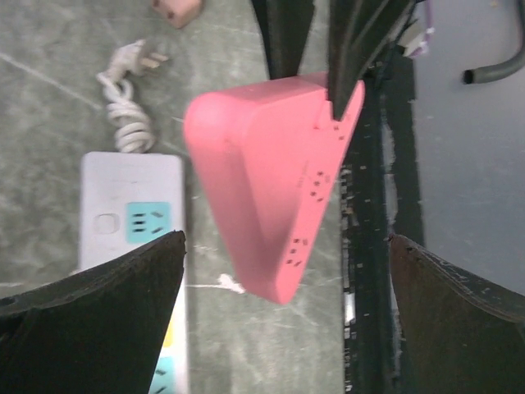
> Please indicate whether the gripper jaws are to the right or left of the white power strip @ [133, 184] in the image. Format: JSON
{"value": "right"}
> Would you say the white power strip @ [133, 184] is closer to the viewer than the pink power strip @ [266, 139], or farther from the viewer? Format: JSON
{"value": "farther"}
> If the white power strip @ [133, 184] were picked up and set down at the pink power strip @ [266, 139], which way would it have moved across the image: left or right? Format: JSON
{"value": "right"}
